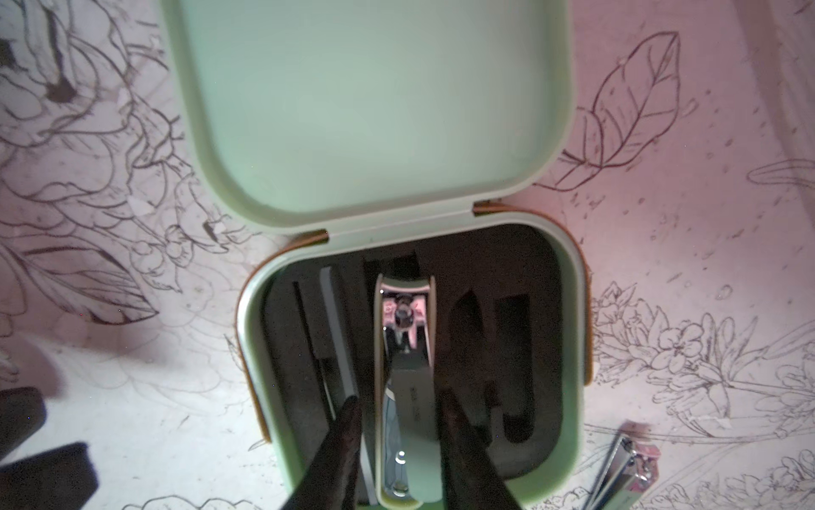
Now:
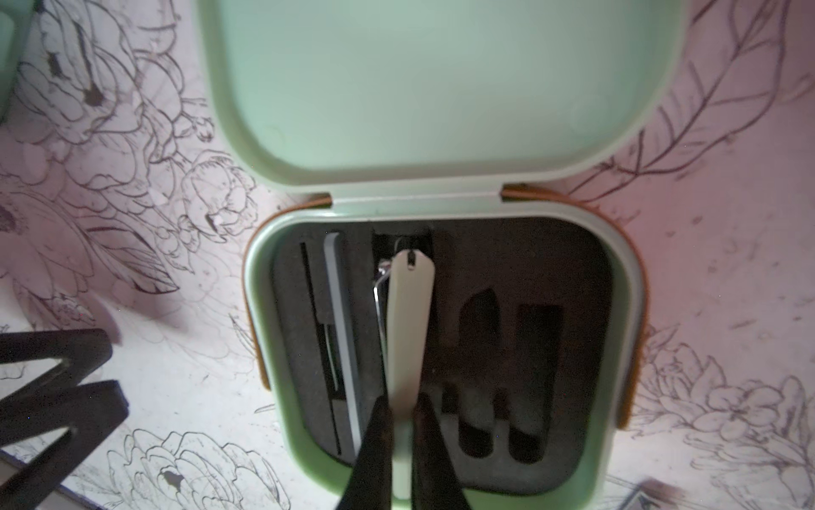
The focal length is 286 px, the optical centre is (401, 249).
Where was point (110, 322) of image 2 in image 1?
[46, 372]
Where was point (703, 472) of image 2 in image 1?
[661, 405]
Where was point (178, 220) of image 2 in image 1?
[165, 232]
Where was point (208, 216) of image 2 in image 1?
[207, 224]
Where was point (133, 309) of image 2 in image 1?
[86, 348]
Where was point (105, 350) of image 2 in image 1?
[36, 414]
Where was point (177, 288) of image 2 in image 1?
[156, 313]
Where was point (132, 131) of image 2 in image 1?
[113, 132]
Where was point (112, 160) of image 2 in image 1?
[79, 165]
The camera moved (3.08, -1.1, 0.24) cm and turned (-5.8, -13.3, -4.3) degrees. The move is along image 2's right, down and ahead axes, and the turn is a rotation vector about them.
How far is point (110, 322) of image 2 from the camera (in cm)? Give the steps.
In image 1: (46, 372)
Lens distortion: small
Corrected for the turn = (46, 372) rotated by (5.8, 13.3, 4.3) degrees = (181, 300)
Disparity in x = 181 - 110 = 71 px
Pixels from centre = 181 - 401 = -220 px
Depth = (focal length * move right - pixels from centre * move ahead) / disparity = (286 * 3.08 - (-220) * 0.24) / 71 = (880.88 - (-52.8)) / 71 = 933.68 / 71 = 13.2 cm
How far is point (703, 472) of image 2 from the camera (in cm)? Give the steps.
In image 1: (661, 405)
Lens distortion: small, but non-square pixels can throw off triangulation
Depth: about 10.0 cm
